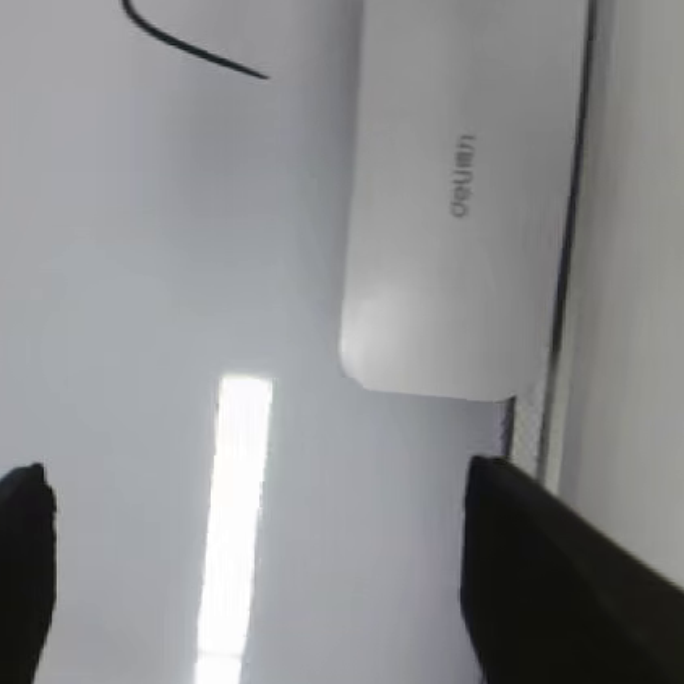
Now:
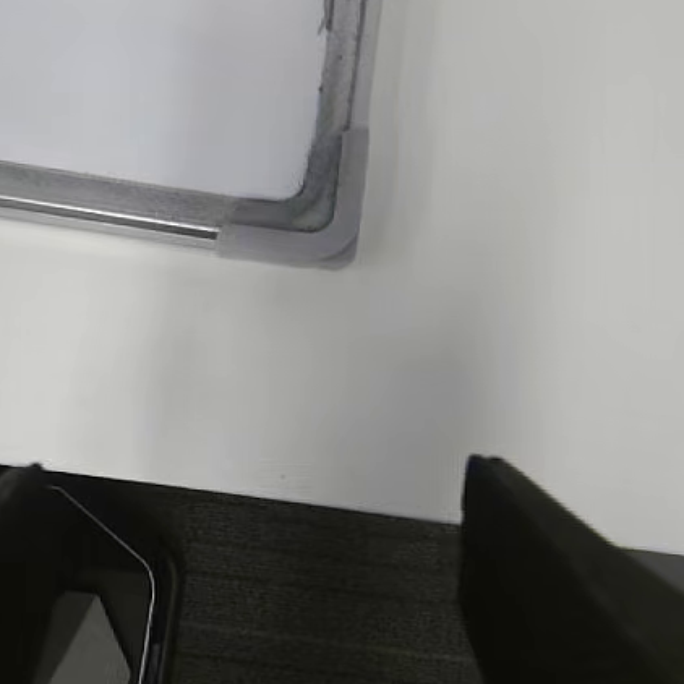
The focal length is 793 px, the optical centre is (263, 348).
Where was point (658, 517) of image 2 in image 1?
out of view
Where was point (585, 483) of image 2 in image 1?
out of view
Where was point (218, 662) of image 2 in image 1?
hidden
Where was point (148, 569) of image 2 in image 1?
hidden
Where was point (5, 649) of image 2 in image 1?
on the gripper
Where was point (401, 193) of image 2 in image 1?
out of view
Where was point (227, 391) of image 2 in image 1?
out of view
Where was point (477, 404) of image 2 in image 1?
out of view
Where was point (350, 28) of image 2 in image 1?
hidden
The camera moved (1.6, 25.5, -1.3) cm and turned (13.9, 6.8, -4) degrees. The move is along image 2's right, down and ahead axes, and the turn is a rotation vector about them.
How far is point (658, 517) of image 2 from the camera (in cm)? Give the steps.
Same point in image 1: out of view, so can't triangulate
Estimated depth ≈ 27.0 cm
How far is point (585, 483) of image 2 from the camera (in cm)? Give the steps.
Same point in image 1: out of view, so can't triangulate
Estimated depth ≈ 27.0 cm
